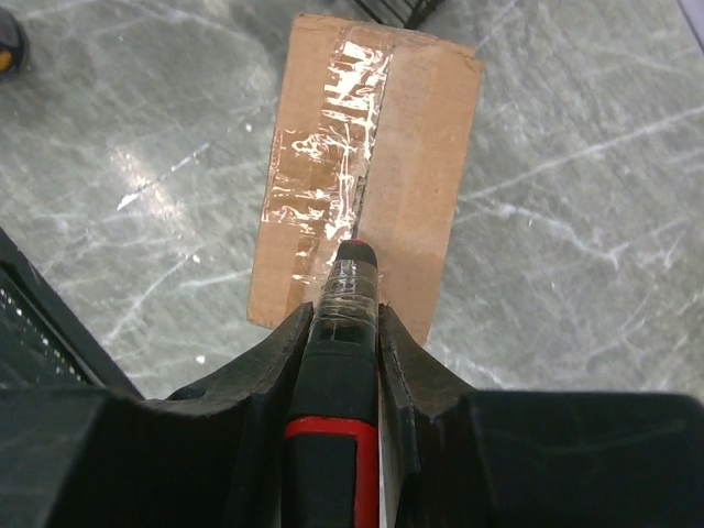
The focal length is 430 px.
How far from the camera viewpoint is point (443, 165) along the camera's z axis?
23.7cm

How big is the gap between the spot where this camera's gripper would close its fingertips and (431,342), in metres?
0.347

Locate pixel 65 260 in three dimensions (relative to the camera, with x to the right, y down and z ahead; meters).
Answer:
(-0.295, -0.001, 0.429)

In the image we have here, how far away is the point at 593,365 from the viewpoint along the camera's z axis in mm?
502

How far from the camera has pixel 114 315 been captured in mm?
441

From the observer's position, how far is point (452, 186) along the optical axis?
239 mm

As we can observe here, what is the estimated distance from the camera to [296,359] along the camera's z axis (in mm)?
106

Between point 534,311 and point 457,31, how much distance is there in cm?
31.1

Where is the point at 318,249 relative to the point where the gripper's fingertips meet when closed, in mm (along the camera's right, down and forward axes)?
(-17, -25, 84)

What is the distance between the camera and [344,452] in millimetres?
80

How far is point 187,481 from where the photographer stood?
51mm

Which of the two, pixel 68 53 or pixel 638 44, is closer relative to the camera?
pixel 68 53

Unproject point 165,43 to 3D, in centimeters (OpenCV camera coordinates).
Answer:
(-18.8, -21.0, 41.3)

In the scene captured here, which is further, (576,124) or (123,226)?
(576,124)

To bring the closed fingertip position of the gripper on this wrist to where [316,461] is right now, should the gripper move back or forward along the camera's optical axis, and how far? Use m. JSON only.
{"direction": "back", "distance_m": 0.071}

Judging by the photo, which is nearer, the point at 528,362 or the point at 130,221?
the point at 130,221

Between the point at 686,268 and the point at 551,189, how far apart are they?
19.5cm

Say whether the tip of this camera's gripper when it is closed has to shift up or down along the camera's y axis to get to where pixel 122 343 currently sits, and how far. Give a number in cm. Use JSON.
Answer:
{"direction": "down", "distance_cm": 6.7}

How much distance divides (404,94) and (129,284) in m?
0.352

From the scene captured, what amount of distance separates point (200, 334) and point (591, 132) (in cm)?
47.1

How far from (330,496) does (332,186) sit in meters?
0.175

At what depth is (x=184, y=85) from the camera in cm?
42.0

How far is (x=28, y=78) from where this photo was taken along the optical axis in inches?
15.97

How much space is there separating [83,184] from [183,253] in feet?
0.381

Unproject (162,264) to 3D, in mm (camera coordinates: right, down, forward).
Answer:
(-202, 3, 439)
